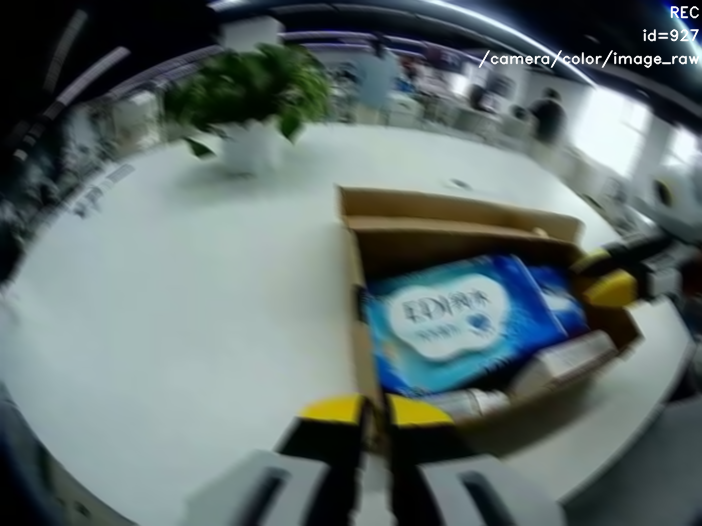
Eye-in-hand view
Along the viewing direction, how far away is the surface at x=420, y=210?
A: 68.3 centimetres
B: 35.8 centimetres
B
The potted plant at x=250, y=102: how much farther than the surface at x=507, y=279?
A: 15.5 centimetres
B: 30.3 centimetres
A
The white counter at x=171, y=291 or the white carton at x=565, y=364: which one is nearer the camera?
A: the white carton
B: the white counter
A
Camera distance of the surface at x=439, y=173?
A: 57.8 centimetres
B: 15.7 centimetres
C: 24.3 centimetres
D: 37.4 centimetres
A
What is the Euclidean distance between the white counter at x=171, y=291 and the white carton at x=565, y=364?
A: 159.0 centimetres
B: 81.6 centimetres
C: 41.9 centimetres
C
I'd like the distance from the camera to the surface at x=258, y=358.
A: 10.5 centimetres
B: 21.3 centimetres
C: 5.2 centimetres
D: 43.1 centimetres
B
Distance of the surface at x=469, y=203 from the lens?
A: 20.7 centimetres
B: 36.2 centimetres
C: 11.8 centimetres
B
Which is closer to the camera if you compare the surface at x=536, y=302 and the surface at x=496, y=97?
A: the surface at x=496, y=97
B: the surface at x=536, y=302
B
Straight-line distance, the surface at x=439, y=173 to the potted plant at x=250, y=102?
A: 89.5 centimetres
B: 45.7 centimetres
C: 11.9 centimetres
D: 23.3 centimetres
B
